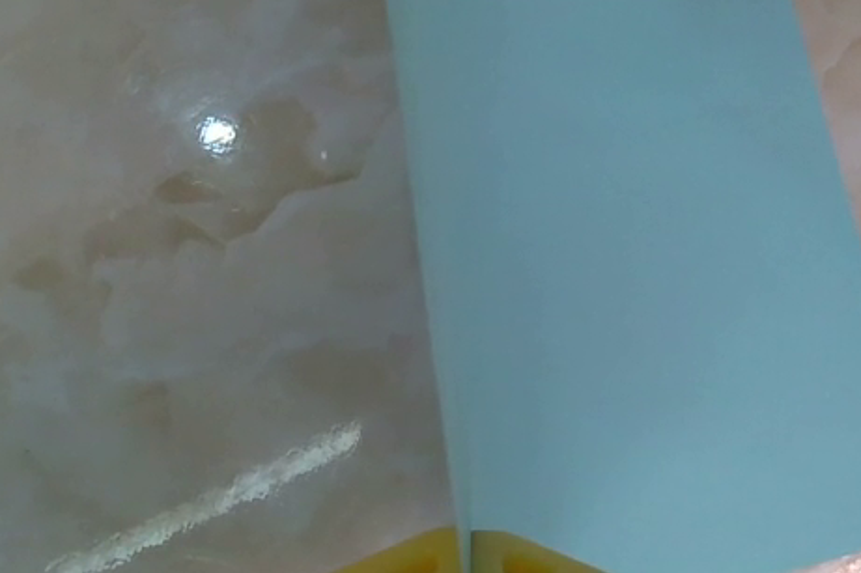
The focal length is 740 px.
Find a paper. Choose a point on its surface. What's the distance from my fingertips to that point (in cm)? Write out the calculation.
Where the fingertips would meet: pixel (472, 567), depth ≈ 9.4 cm
Paper: pixel (667, 372), depth ≈ 17.1 cm
Ahead = object depth - fingertip depth = 17.1 - 9.4 = 7.7 cm
Right of the fingertips ≈ 4.6 cm
Down from the fingertips ≈ -1.7 cm
Total distance = √(ahead² + right² + down²) = √(7.7² + 4.6² + (-1.7)²) = 9.1 cm
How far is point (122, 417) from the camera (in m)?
0.16
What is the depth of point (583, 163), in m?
0.17
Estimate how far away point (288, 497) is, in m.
0.16
